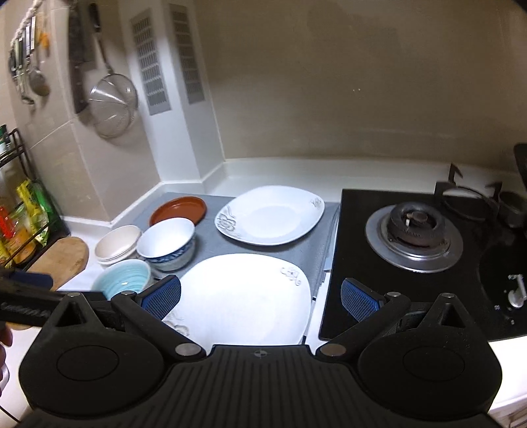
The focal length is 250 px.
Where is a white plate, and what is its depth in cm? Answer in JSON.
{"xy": [267, 214], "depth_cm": 53.5}
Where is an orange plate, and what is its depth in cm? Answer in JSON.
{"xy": [187, 207], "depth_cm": 61.6}
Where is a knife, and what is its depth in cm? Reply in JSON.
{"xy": [75, 82], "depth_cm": 35.3}
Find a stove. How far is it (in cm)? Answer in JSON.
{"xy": [420, 246], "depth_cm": 35.9}
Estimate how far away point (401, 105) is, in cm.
49.6
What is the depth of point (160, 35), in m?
0.44
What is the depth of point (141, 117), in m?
0.59
